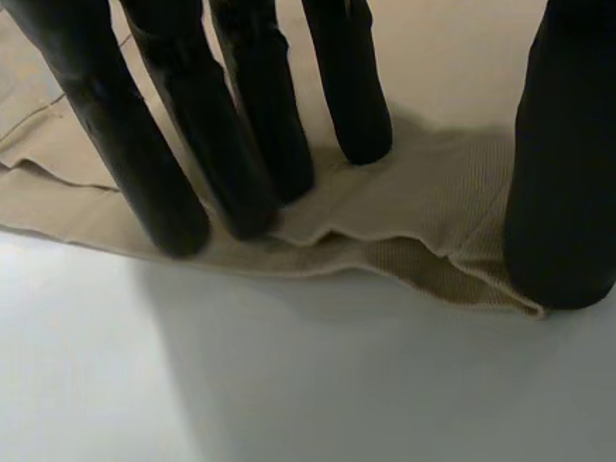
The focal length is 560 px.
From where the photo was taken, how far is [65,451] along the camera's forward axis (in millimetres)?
251

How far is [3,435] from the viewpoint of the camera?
0.869 feet

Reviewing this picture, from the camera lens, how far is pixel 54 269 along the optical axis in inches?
13.13

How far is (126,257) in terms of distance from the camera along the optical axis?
0.324 m

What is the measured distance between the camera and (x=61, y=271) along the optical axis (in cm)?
33.2

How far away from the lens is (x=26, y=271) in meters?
0.340

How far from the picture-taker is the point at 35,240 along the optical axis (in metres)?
0.357

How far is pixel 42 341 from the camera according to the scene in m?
0.299

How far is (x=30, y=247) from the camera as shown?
0.353 m
